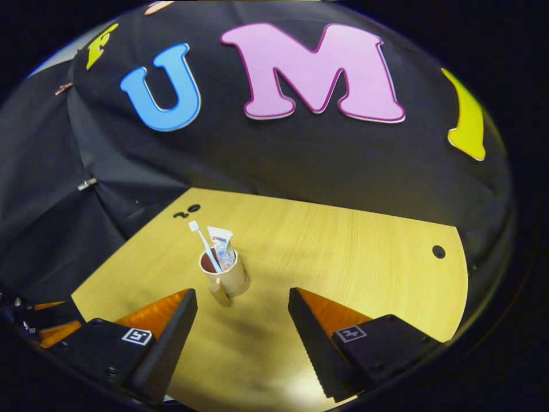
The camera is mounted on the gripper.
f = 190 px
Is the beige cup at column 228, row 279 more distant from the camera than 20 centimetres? yes
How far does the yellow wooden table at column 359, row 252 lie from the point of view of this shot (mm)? 418
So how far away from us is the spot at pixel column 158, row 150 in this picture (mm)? 533
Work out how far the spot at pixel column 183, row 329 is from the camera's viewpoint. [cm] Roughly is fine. 8
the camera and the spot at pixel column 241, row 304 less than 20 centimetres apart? no
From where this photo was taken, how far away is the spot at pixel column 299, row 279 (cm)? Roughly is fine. 37
